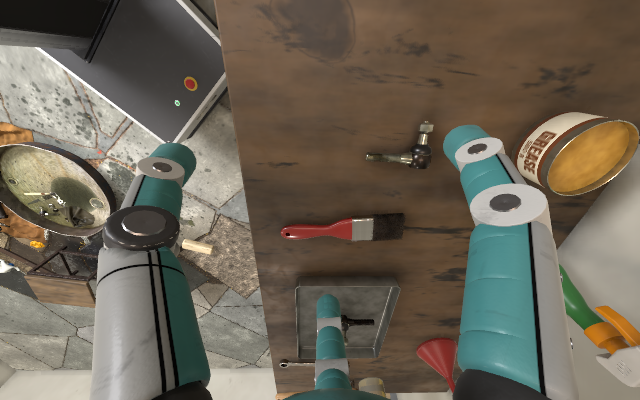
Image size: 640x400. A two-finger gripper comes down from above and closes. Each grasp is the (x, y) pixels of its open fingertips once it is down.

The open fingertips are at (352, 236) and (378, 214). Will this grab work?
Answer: No

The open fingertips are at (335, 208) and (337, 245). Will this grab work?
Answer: Yes

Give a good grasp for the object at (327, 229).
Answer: [[341, 212], [341, 240]]

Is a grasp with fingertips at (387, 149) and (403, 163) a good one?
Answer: No

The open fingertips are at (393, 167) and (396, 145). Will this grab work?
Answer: Yes

